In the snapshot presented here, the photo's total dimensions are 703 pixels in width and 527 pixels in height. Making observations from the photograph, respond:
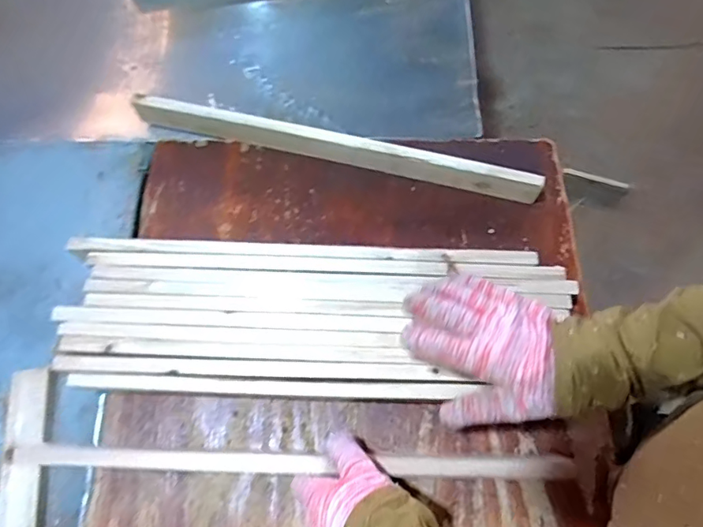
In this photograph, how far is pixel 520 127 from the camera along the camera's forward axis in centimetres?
153.8

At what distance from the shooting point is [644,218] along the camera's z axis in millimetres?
1363

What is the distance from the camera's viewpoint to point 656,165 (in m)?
1.268

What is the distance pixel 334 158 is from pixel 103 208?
0.285 m

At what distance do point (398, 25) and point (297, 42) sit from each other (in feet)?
0.490

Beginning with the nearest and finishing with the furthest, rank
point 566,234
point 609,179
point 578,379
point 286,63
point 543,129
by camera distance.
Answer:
point 578,379 < point 566,234 < point 286,63 < point 609,179 < point 543,129

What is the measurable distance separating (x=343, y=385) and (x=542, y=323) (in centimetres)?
19.0

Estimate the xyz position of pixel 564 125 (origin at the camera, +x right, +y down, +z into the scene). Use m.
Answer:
(0.647, -0.418, 1.555)

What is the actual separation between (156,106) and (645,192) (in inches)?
48.22

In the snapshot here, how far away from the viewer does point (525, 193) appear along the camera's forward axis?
581 millimetres

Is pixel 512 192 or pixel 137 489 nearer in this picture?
pixel 137 489

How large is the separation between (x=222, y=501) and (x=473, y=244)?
1.223 feet

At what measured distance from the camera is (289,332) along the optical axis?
0.502 meters

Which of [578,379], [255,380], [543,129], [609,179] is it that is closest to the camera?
[578,379]

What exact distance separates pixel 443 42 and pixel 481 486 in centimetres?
56.4

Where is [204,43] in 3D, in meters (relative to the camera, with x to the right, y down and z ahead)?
(-0.197, -0.295, 0.688)

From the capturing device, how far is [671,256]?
4.473ft

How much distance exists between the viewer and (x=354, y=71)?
0.676 meters

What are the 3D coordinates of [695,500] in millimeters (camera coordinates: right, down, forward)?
(164, 113, 244)

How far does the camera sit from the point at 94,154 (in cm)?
64.2

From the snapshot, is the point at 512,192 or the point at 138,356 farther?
the point at 512,192

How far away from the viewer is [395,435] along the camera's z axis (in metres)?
0.504

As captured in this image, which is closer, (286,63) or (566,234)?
(566,234)
